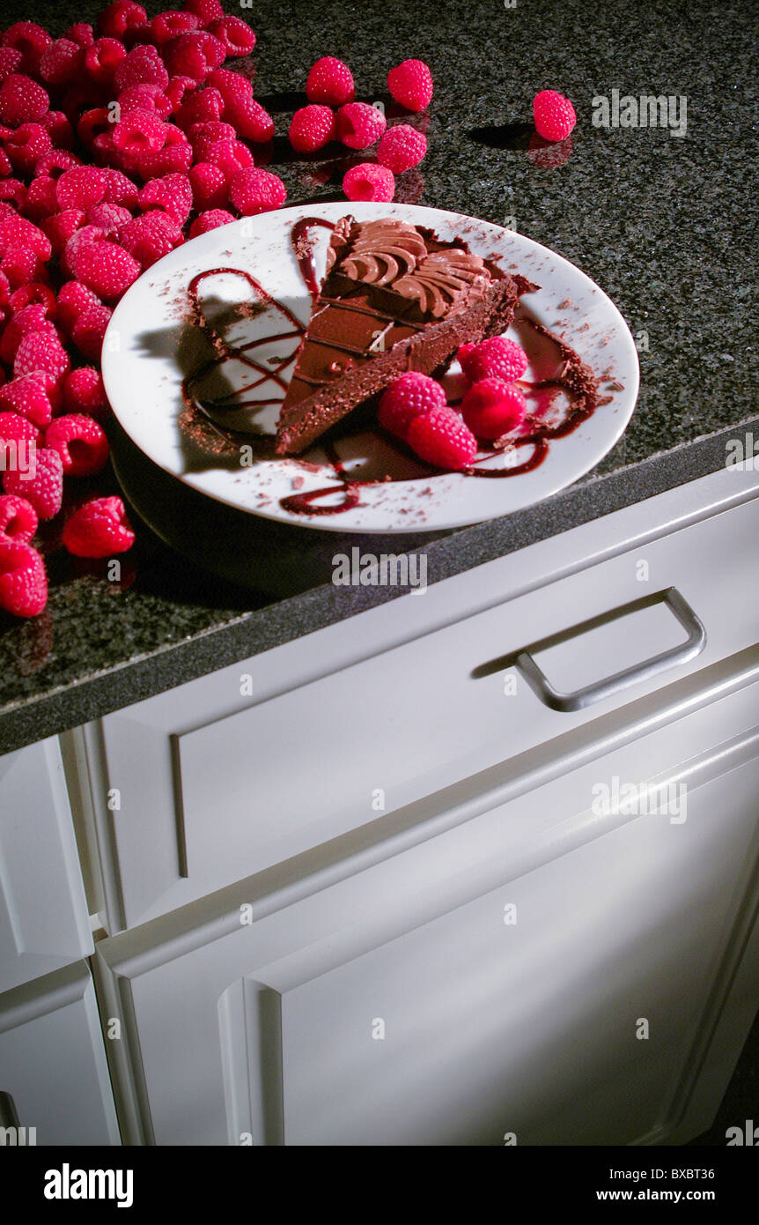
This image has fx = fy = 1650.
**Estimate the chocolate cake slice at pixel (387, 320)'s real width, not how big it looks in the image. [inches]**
2.4 in.

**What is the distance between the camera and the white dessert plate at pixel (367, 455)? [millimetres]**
586 mm.

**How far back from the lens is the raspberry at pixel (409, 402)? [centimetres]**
58.4 cm.

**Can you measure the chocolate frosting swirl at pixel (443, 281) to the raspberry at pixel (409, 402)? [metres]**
0.073 m.

